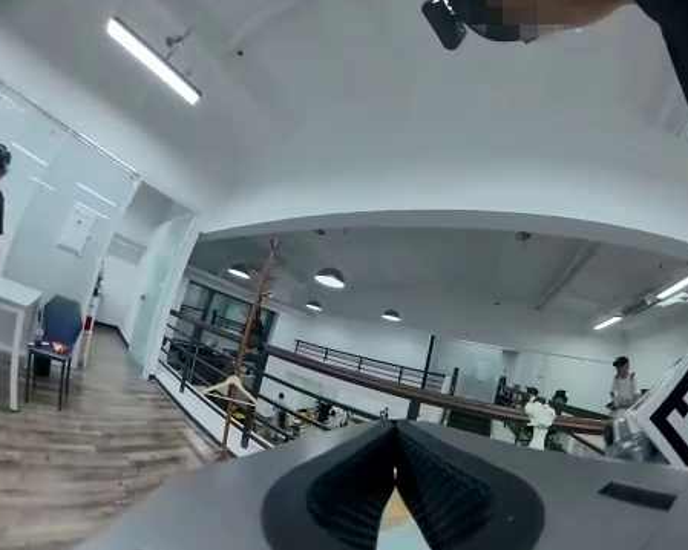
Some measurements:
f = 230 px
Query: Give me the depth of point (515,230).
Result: 129.7cm
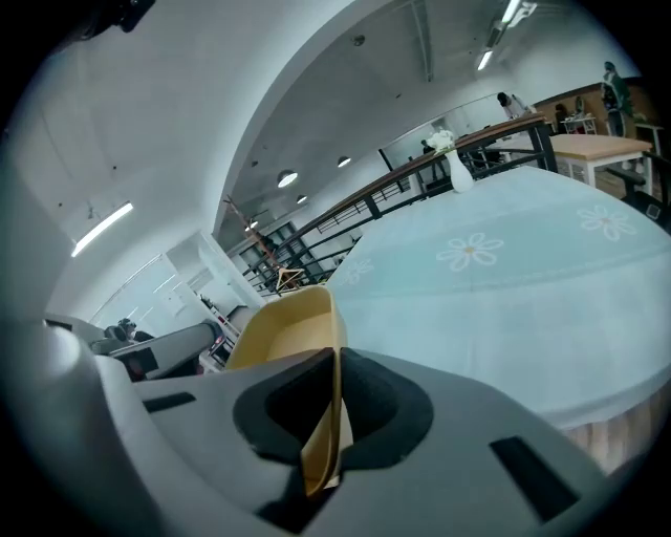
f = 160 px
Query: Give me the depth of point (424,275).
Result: 35.0cm
